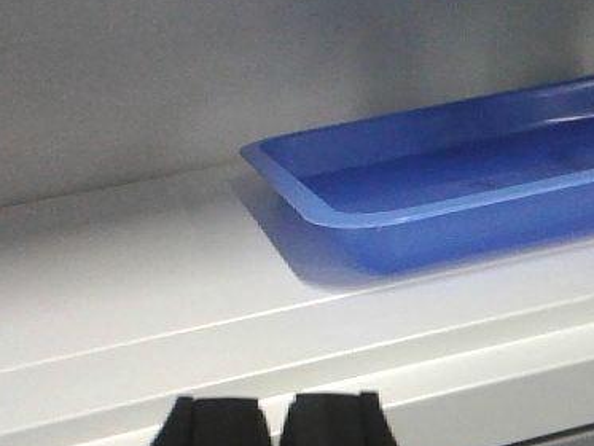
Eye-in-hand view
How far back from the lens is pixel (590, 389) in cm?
27.0 cm.
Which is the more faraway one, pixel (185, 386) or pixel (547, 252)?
Pixel (547, 252).
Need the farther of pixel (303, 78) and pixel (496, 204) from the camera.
Pixel (303, 78).
